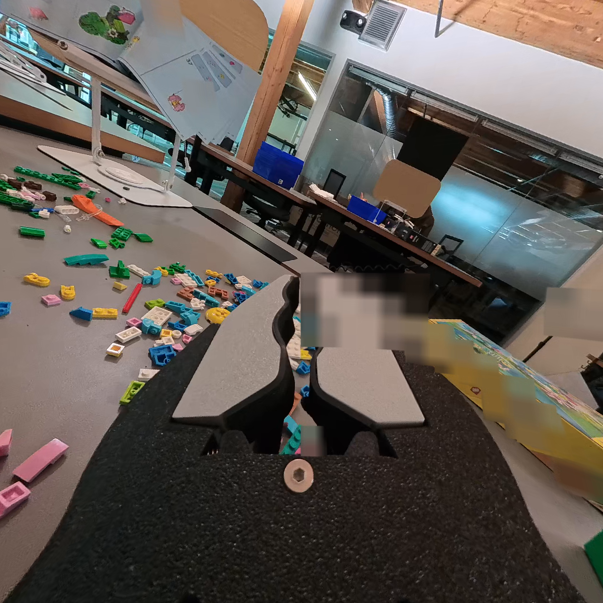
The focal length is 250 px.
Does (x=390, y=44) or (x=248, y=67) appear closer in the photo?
(x=248, y=67)

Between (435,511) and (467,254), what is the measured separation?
13.357 feet

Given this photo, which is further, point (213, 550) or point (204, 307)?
point (204, 307)

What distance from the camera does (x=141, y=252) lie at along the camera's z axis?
312 millimetres

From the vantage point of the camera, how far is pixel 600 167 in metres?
2.737

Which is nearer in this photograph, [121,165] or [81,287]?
[81,287]

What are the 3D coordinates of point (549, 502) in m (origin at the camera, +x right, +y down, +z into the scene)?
(0.254, 0.206, 0.259)

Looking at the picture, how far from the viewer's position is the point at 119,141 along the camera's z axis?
2.072 feet

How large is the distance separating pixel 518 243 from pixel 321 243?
2603 mm

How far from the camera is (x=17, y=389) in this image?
136 millimetres

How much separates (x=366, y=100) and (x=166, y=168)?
2.785 m

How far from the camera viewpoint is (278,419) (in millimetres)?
75

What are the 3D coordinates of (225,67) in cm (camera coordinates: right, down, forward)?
(-13.5, -41.4, 44.8)

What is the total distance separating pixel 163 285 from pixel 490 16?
4415mm

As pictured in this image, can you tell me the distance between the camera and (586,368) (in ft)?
6.515

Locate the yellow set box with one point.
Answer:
[509, 391]

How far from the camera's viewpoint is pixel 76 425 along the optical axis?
135mm

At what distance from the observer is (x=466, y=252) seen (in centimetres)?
339.7
